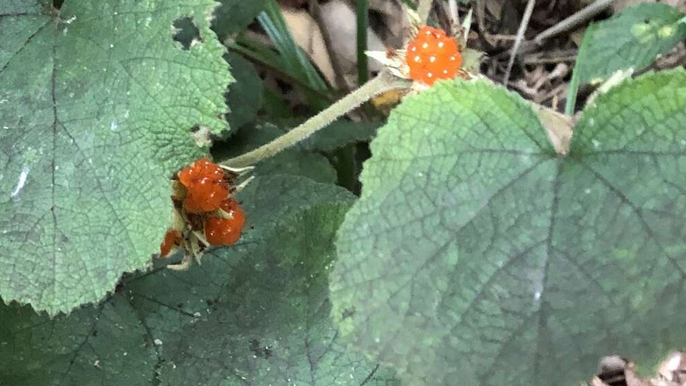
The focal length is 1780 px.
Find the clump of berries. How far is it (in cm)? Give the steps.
Position in the image: (203, 211)
Endpoints: (188, 263), (214, 163)
Size in the image = √((214 − 188)² + (263 − 163)²) = 103 px
True size ≈ 2.0 cm
Distance from the camera = focal length × true size ÷ size in the image = 1780 × 2.0 ÷ 103 = 34.6 cm
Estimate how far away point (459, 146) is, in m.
0.296
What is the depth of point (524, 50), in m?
0.512
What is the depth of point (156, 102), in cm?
32.3
